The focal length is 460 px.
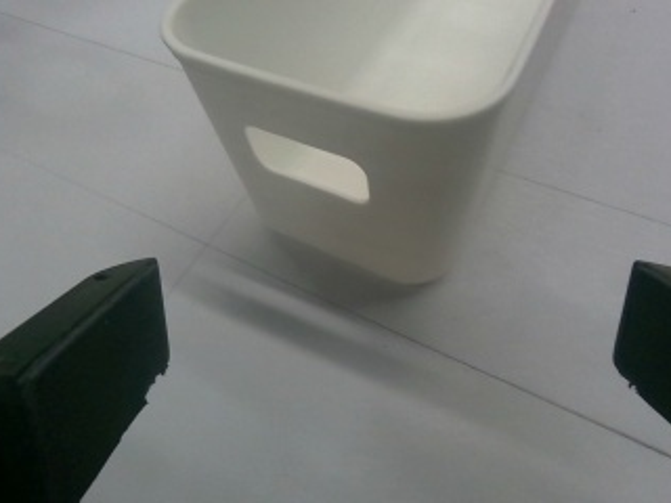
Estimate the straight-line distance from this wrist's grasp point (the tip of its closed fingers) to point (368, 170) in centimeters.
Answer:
2.9

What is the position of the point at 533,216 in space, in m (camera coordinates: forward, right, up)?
(0.196, 0.086, 0.015)

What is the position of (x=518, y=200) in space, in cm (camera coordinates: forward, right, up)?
(20.1, 8.2, 2.3)

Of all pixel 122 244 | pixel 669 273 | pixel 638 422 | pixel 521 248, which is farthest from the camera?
pixel 122 244

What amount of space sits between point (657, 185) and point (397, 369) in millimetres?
144

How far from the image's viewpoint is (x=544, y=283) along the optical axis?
0.589 ft

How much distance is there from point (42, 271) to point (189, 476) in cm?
11.8

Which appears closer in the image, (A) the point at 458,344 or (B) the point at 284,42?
(A) the point at 458,344

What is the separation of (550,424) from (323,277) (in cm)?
10.0

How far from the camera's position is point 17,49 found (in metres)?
0.301

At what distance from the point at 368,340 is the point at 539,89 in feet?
0.535

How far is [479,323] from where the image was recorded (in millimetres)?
174

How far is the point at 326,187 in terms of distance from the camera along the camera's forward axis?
5.65 inches

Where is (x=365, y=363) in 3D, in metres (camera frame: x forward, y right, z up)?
(0.171, 0.012, -0.042)

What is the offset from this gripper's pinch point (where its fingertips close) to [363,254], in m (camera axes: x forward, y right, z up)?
(0.058, -0.001, 0.005)

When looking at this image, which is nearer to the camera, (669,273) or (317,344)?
(669,273)

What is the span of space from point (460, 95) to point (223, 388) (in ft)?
0.599

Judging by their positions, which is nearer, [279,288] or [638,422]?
[638,422]

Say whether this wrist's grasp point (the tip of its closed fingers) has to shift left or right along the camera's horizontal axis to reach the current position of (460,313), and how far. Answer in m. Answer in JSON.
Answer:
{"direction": "right", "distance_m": 0.037}

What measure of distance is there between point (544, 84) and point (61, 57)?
0.954ft

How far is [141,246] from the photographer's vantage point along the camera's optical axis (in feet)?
0.687

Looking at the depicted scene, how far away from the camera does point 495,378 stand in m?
0.163

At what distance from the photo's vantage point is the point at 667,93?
22.4 cm

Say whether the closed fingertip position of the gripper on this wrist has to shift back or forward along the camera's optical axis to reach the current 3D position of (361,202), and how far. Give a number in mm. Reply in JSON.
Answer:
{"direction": "forward", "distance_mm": 25}

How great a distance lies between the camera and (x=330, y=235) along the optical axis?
0.170 m

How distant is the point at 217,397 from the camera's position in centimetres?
17.1

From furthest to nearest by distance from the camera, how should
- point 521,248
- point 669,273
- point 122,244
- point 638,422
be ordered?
point 122,244 → point 521,248 → point 638,422 → point 669,273
